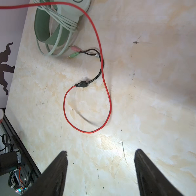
Operator: In which direction and by how much should the end effector translate sideways to align with the black splitter located at (81, 84)? Reply in plain English.
Robot: Close to 43 mm left.
Operator: From the tips of the fingers, how far forward along the approach axis is the black splitter located at (81, 84)? Reply in plain English.
Robot: Looks like 186 mm.
